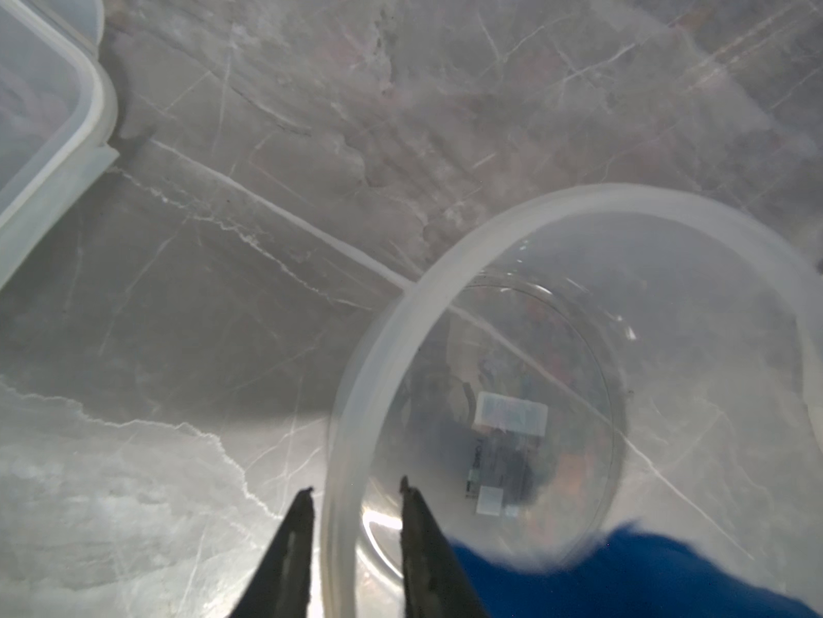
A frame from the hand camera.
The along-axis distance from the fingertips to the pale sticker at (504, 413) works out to 0.056 meters.
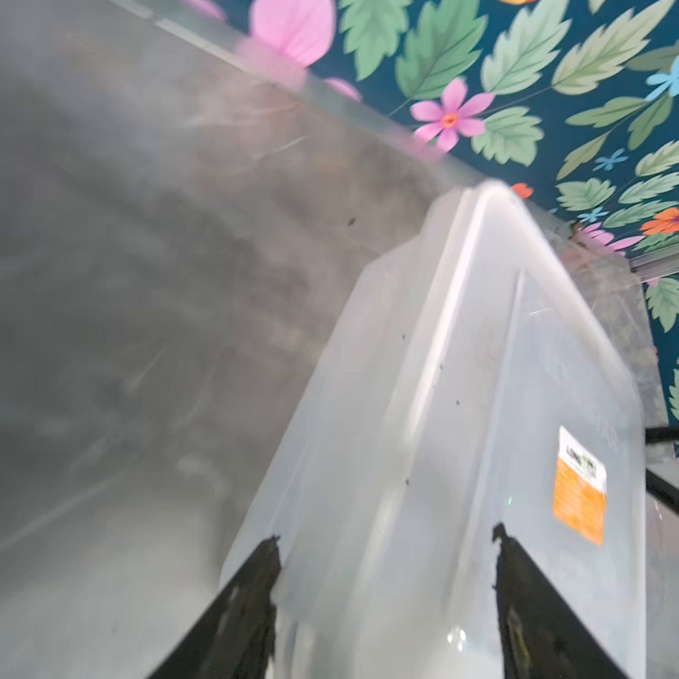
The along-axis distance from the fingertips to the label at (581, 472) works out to 0.073 meters.
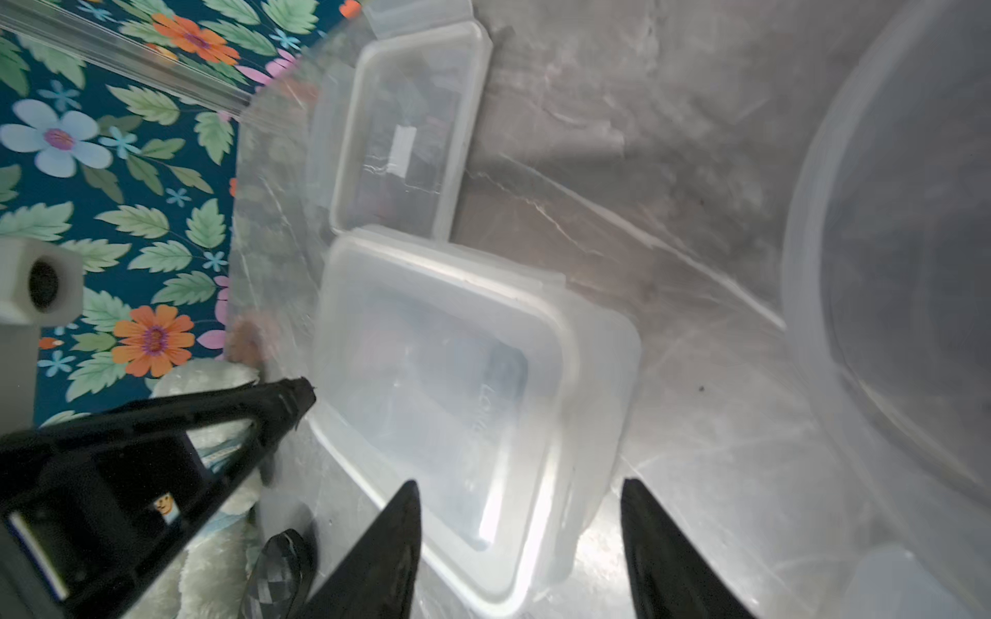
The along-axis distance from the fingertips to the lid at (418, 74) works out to 0.281 meters.
